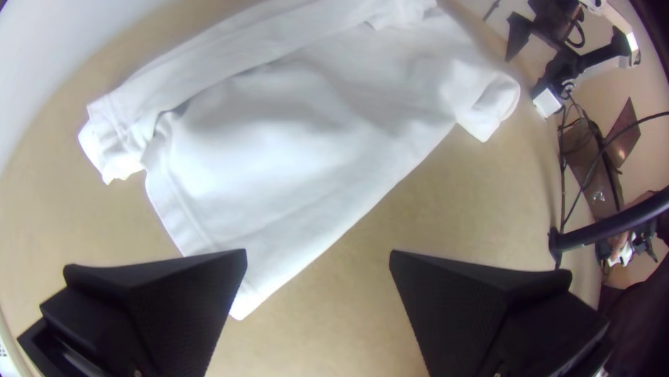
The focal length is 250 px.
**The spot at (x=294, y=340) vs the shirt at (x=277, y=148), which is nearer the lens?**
The spot at (x=294, y=340)

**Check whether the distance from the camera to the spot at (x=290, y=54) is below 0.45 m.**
Yes

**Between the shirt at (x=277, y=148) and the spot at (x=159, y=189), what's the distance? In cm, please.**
About 10.6 cm

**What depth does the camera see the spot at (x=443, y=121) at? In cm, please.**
About 23.9 cm

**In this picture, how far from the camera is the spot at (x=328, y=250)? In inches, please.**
About 7.1 in

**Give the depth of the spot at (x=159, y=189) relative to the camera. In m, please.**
About 0.163 m

